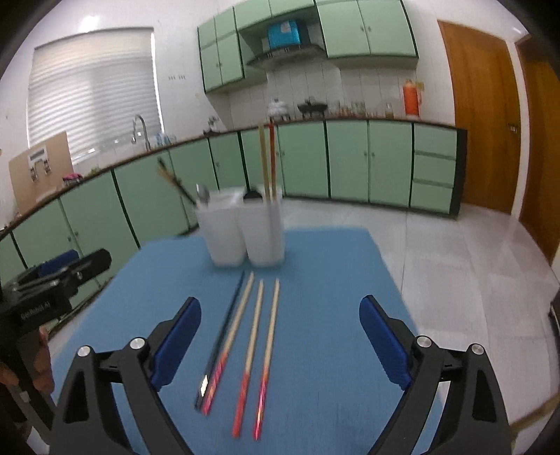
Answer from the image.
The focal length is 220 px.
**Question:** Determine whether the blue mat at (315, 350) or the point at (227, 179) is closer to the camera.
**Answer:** The blue mat at (315, 350).

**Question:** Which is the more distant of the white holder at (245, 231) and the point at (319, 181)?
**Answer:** The point at (319, 181).

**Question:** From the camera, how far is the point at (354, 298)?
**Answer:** 287 mm.

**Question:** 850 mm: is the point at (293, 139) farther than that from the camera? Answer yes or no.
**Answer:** Yes.

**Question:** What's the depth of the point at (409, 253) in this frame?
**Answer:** 1132 mm.

